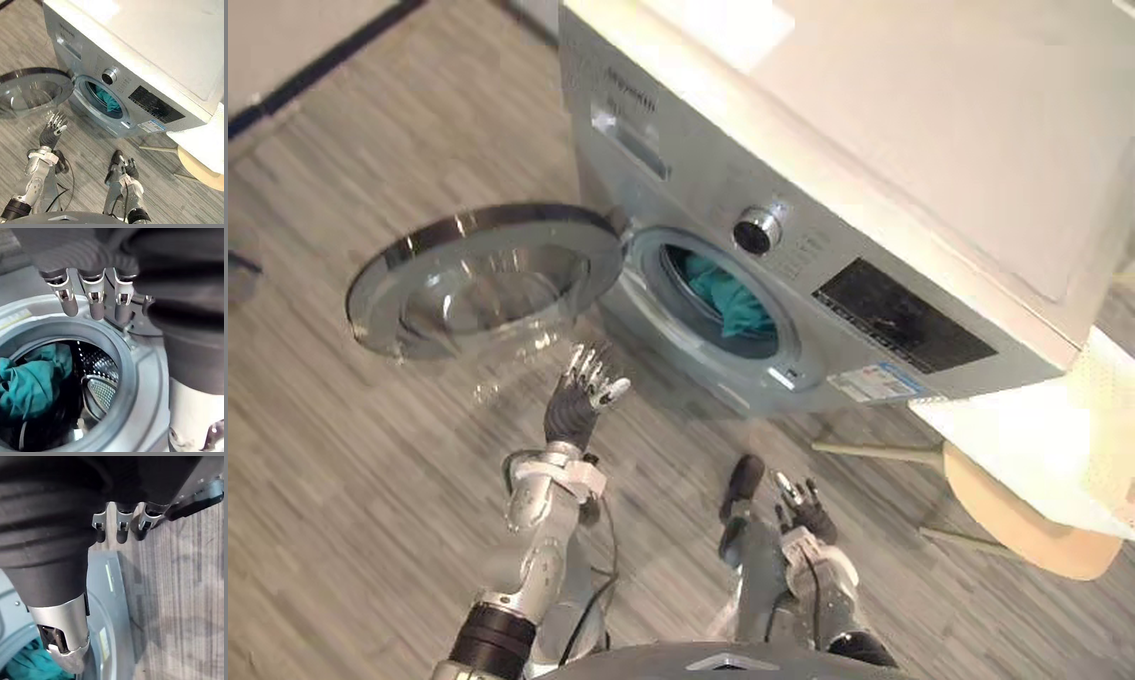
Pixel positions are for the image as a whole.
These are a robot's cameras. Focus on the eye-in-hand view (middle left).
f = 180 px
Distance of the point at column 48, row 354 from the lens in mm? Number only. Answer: 435
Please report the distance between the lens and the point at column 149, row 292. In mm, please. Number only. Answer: 60
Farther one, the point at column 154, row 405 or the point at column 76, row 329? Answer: point at column 76, row 329
